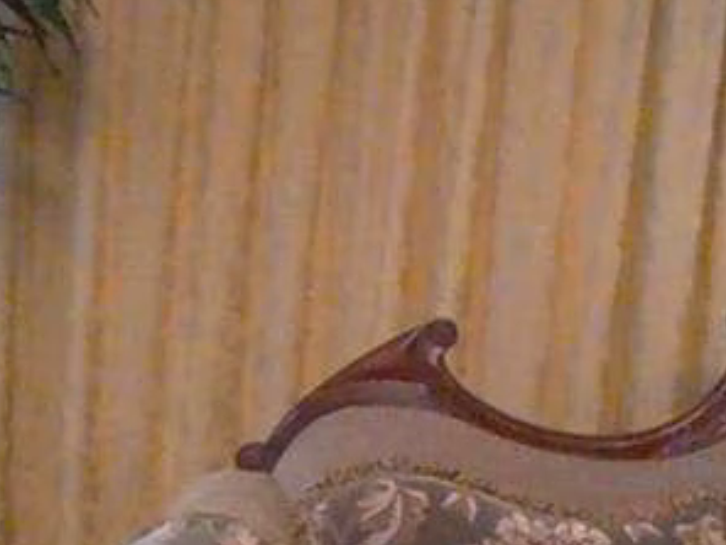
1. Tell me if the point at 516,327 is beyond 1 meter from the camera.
Yes
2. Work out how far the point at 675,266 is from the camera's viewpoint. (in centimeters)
216.5 centimeters
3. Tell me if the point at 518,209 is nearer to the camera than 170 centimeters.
No
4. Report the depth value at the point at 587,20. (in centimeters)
219.9 centimeters
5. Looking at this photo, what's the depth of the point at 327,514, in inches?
58.1 inches
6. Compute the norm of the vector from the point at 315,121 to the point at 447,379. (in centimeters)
80.3 centimeters
